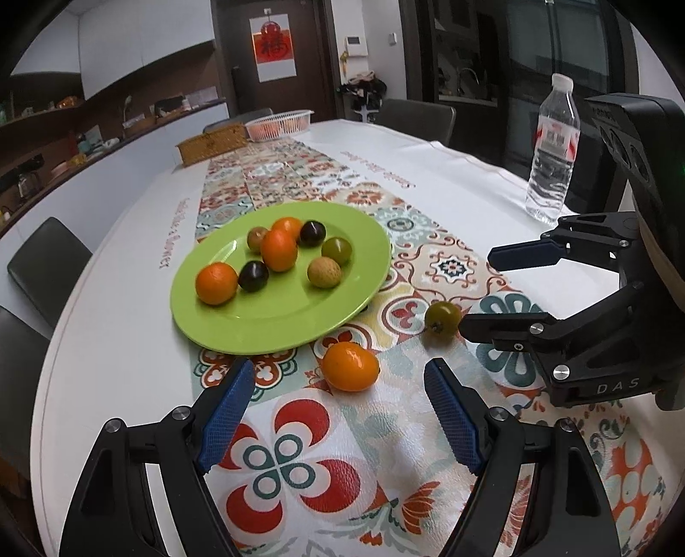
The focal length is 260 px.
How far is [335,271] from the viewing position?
0.686 ft

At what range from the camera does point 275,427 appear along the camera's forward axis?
0.474 ft

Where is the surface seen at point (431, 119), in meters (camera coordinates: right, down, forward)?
(0.255, -0.476, 0.585)

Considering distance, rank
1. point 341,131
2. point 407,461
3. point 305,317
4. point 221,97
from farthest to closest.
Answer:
point 221,97 → point 341,131 → point 305,317 → point 407,461

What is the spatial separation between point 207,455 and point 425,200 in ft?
1.185

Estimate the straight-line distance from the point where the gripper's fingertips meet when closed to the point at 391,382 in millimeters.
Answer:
50

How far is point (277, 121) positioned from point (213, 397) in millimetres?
901

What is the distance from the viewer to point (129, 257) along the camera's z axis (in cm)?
33.2

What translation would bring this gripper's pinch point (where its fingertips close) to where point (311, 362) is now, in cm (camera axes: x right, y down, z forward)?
(-1.9, 1.4, 4.6)

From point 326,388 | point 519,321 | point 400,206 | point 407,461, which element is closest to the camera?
point 519,321

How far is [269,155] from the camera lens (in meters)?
0.610

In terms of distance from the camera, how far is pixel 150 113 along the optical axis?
1218 mm

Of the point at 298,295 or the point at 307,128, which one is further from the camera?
the point at 307,128

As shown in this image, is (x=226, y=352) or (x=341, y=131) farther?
(x=341, y=131)

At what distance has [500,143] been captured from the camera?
1109mm

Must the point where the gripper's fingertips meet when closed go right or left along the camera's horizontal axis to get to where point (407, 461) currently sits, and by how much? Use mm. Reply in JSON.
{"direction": "right", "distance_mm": 38}

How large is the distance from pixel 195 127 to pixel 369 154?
4.997 feet

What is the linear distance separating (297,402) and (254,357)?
4.9cm

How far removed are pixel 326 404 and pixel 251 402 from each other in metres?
0.051

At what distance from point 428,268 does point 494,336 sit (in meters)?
0.131

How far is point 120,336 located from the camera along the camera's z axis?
20.9cm

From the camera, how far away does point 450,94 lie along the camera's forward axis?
158.8 centimetres

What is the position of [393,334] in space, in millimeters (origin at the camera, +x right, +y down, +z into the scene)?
(39, 32, 187)

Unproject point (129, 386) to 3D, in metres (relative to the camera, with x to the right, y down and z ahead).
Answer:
(-0.186, 0.084, 0.166)

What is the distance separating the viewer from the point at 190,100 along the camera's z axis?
4.313ft

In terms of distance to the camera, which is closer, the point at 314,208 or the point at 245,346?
the point at 245,346

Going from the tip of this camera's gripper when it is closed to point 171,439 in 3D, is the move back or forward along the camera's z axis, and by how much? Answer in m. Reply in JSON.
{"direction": "back", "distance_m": 0.071}
